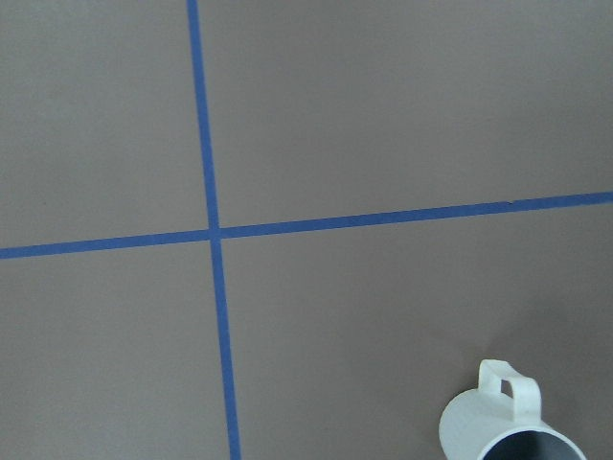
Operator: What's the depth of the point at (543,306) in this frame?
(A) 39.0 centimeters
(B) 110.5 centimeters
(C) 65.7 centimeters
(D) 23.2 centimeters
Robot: (A)
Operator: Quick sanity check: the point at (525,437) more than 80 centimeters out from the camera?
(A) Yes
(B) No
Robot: (B)
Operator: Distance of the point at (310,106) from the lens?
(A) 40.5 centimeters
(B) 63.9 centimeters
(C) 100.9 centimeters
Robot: (A)
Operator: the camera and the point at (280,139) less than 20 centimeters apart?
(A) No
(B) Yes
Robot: (A)
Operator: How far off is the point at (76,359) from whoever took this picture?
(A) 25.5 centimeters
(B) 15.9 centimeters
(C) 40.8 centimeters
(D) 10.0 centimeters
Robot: (C)
